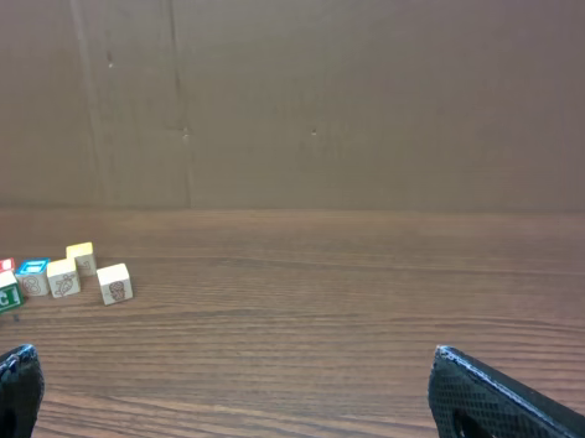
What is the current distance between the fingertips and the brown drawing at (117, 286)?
approximately 35.5 cm
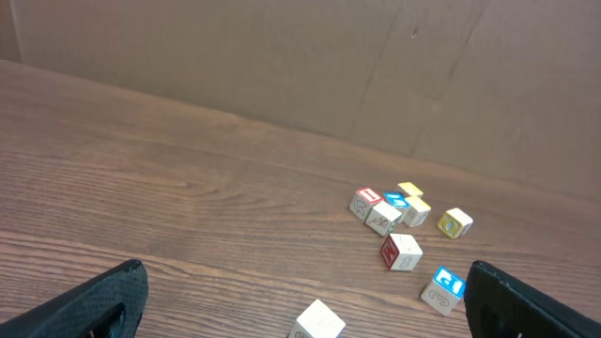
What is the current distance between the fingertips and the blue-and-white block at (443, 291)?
approximately 26.6 cm
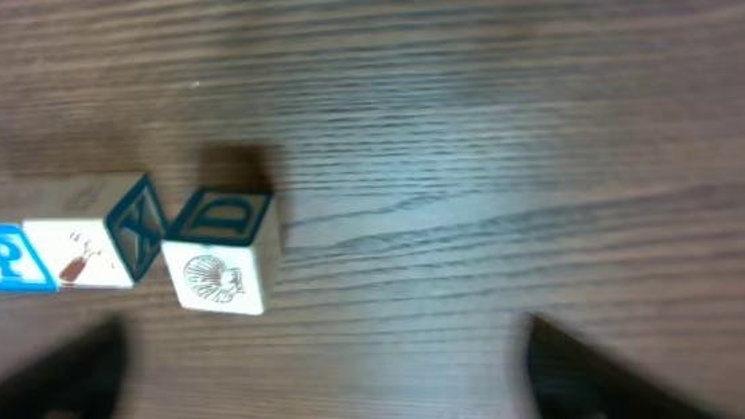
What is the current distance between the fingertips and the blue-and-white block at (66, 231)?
approximately 9.5 cm
